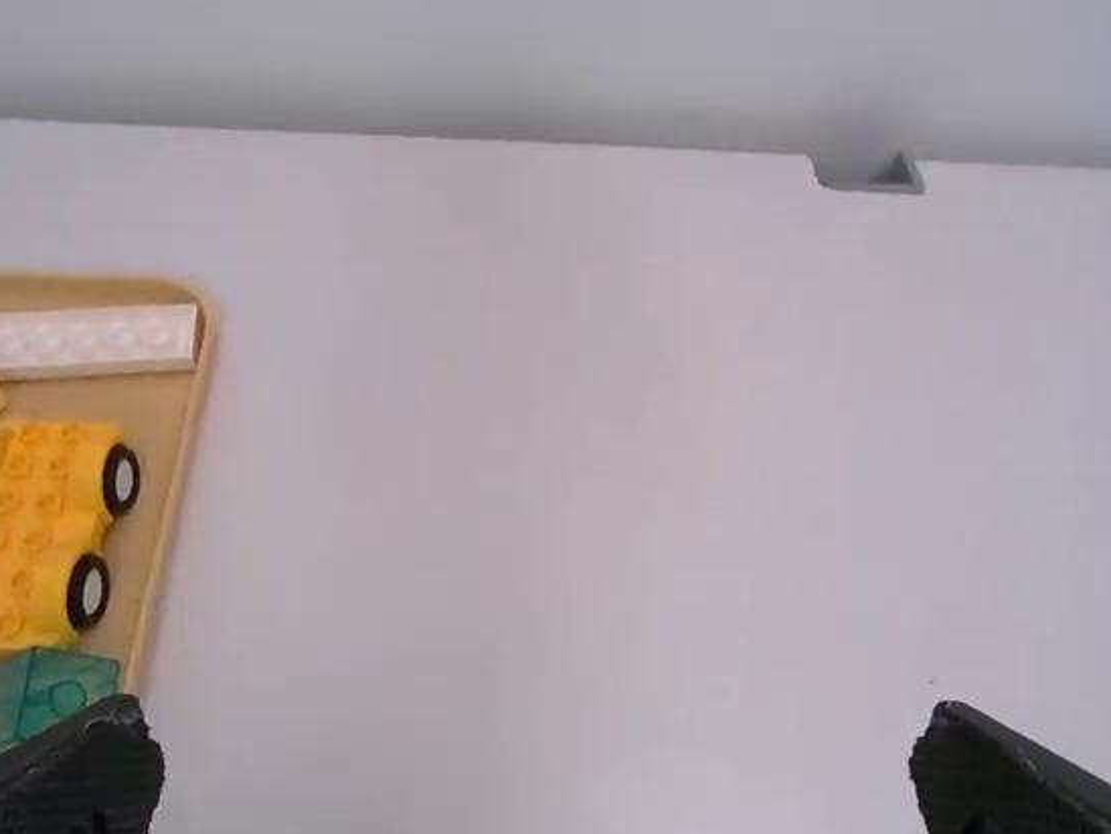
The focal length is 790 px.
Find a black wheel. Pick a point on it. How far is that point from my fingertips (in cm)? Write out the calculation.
Where the fingertips would meet: pixel (533, 744), depth ≈ 9.5 cm
Black wheel: pixel (92, 579), depth ≈ 29.5 cm
Ahead = object depth - fingertip depth = 29.5 - 9.5 = 20.0 cm
Right of the fingertips ≈ -16.5 cm
Down from the fingertips ≈ 1.2 cm
Straight-line distance = √(ahead² + right² + down²) = √(20.0² + (-16.5)² + 1.2²) = 26.0 cm
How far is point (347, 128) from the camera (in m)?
0.485
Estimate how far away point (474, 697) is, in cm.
30.1
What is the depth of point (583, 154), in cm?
46.5
